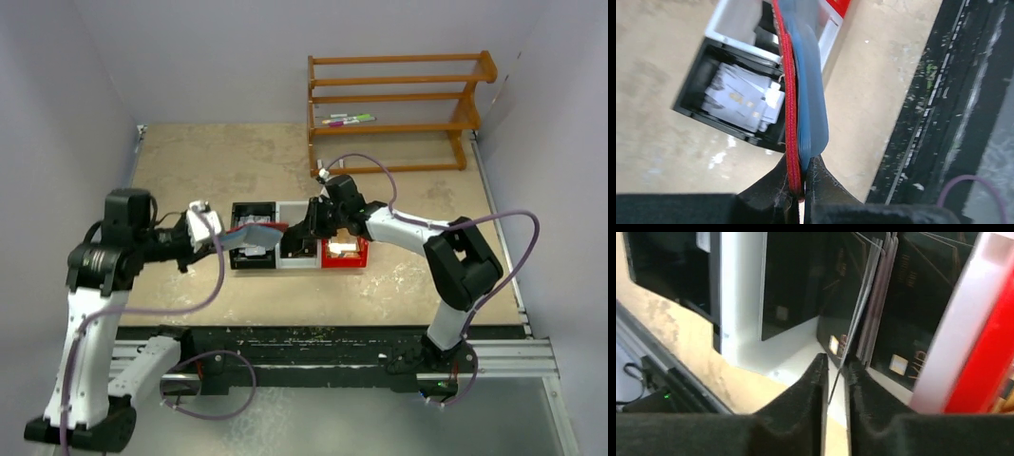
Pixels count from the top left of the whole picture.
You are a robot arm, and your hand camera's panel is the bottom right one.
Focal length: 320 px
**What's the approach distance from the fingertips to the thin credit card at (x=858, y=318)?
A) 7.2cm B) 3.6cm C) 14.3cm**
B) 3.6cm

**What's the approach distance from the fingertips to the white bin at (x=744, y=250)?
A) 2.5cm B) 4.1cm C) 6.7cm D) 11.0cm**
B) 4.1cm

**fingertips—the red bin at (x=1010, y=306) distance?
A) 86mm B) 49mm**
A) 86mm

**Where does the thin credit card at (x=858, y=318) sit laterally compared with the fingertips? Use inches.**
0.5in to the right

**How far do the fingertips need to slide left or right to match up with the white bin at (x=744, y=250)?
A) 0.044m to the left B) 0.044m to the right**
A) 0.044m to the left

